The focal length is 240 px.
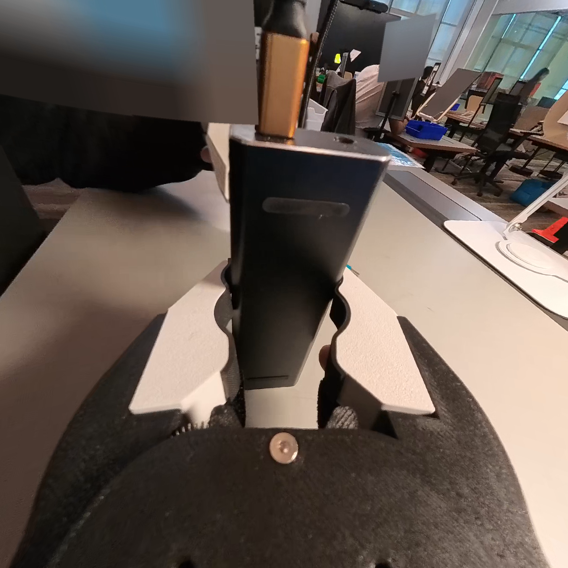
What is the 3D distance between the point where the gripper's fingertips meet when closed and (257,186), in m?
0.082

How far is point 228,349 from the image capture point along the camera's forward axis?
78 mm

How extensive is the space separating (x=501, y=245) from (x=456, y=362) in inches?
11.23

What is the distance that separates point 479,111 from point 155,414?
5458 mm

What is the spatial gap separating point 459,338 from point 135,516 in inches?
11.39

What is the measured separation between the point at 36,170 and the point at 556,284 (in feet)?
2.376

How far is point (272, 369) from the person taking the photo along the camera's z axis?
0.145 metres

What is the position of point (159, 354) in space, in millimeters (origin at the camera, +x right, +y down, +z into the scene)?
(-39, 22, 75)

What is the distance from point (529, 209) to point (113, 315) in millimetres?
618

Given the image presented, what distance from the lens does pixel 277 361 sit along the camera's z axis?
139mm

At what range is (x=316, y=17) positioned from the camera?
4.215 metres

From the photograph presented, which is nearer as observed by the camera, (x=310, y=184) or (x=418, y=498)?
(x=418, y=498)

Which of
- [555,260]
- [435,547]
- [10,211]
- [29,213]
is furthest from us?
[555,260]

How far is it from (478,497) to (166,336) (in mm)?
90

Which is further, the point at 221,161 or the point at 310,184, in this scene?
the point at 221,161

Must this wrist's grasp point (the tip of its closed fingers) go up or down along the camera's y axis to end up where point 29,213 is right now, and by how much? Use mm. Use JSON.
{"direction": "up", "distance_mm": 63}

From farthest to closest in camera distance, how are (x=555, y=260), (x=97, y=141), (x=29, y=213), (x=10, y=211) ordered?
(x=555, y=260)
(x=97, y=141)
(x=29, y=213)
(x=10, y=211)

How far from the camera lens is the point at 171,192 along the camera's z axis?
1.246ft

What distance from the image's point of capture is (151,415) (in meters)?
0.060

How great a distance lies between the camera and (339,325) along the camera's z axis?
0.107 metres

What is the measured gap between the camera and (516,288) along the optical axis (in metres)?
0.323

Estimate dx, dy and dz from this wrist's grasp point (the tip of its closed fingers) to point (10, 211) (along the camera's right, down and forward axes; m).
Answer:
(-0.264, -0.057, 0.077)

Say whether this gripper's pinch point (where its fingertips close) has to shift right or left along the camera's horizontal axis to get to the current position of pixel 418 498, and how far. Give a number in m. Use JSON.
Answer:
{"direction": "right", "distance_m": 0.026}

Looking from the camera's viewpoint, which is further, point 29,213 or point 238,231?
point 29,213

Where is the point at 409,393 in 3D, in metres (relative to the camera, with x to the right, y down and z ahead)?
(0.035, 0.030, 0.066)

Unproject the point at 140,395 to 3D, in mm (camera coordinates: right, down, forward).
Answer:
(-39, 30, 64)

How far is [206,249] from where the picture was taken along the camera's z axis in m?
0.290
